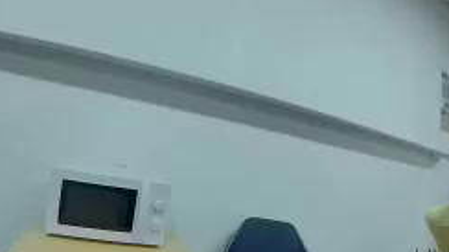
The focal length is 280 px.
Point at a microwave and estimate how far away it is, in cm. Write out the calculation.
Pixel: (113, 208)
Endpoints: (47, 200), (168, 215)
Span in the image = √((168 − 47)² + (215 − 200)²) = 122 px
Actual span ≈ 46.0 cm
Depth = focal length × actual span / span in the image = 280 × 46.0 / 122 = 105.6 cm
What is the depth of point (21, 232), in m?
1.261
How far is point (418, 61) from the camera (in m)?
2.081
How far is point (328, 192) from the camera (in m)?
1.855
